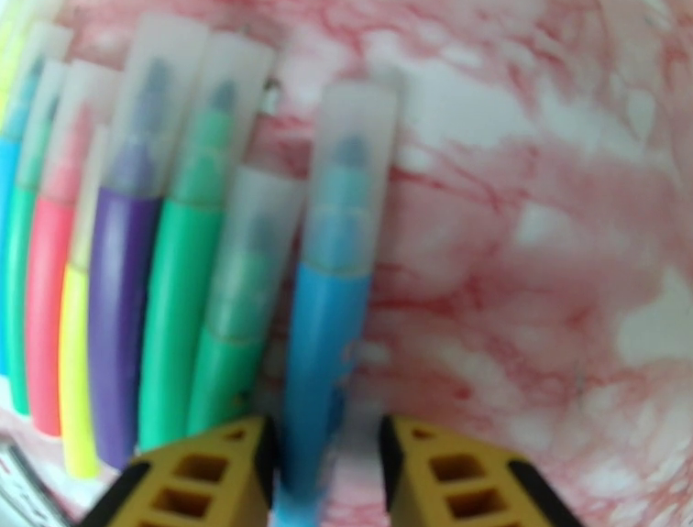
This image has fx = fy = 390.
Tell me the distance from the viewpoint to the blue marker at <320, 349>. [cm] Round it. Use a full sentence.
Measured from the camera, the blue marker at <320, 349> is 8cm away.
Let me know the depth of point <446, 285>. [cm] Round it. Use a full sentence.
The z-distance from the camera to point <446, 285> is 8cm.
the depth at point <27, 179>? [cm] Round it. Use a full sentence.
Point <27, 179> lies at roughly 7cm from the camera.
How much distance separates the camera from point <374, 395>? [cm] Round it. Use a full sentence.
From where the picture was taken, point <374, 395> is about 9cm away.
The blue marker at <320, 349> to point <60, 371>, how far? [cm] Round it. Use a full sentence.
As the crow flies, the blue marker at <320, 349> to point <60, 371> is 9cm.
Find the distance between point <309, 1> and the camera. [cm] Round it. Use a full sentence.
Relative to the camera, point <309, 1> sits at a depth of 7cm.
